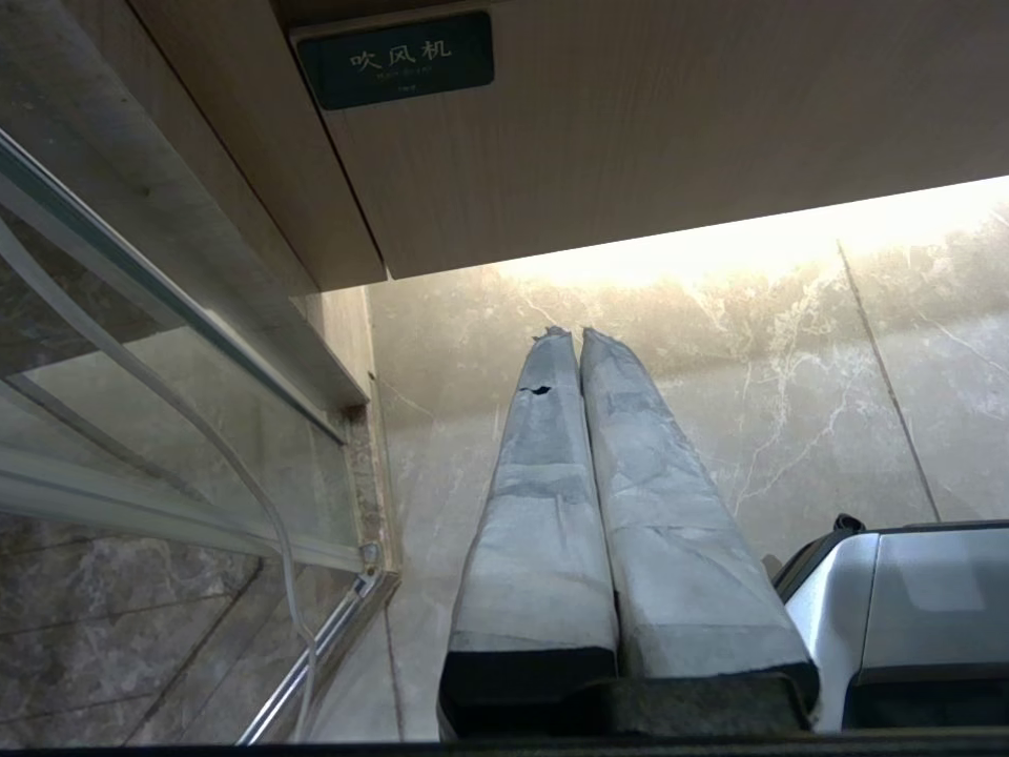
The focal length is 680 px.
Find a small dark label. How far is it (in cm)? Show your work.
Pixel: (415, 59)
Endpoints: (308, 77), (491, 47)
Apparent size = sqrt((491 - 308)^2 + (77 - 47)^2) = 185 px
Physical size: about 8.9 cm
Distance from the camera = focal length * physical size / apparent size = 680 * 8.9 / 185 = 32.7 cm
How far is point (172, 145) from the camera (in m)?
0.279
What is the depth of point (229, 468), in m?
0.351
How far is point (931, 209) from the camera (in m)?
0.836
